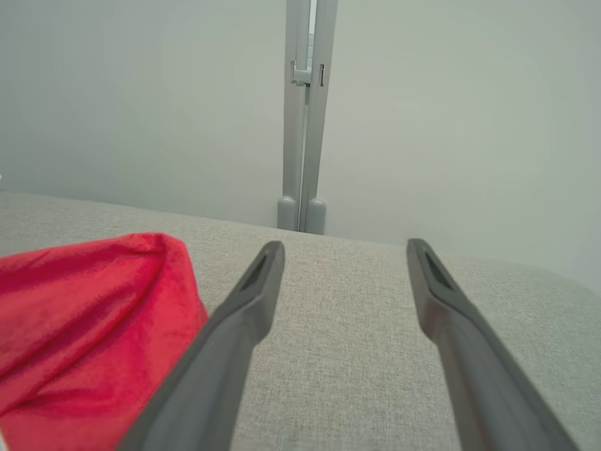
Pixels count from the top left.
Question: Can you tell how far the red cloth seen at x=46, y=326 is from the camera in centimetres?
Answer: 15.6 cm

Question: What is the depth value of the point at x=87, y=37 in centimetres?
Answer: 55.3 cm

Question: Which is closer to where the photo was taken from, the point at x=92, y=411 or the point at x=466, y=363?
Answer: The point at x=466, y=363

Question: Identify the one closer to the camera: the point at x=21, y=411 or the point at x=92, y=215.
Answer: The point at x=21, y=411

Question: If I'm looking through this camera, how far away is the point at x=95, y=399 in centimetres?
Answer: 15.3 cm

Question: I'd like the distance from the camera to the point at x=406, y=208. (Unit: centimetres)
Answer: 65.4 cm

